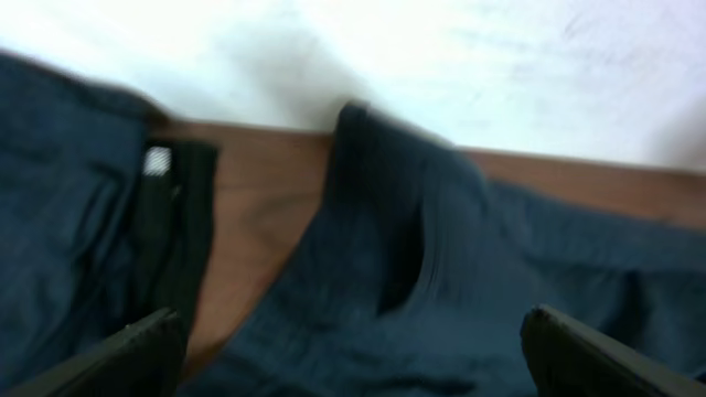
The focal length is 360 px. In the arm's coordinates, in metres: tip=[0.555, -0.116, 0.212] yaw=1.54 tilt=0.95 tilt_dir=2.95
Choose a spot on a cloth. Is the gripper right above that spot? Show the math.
Cloth: pixel (395, 334)
Spot straight below the gripper: (296, 363)
Gap right in the image ≈ 0.078 m
Gap up in the image ≈ 0.022 m
Image right, in the arm's axes = (cos(yaw), sin(yaw)) = (cos(1.54), sin(1.54)) = (0.031, 1.000)
Image up, in the arm's axes = (-sin(yaw), cos(yaw)) = (-1.000, 0.031)
Move = gap right × image right + gap up × image up = 0.078 × (0.031, 1.000) + 0.022 × (-1.000, 0.031) = (-0.020, 0.079) m
Target = tip + move = (0.555, -0.116) + (-0.020, 0.079) = (0.535, -0.037) m
Distance to move = √((-0.020)² + 0.079²) = 0.081 m
Lined up (within 0.02 m)? 0.081 ≥ 0.02, so no
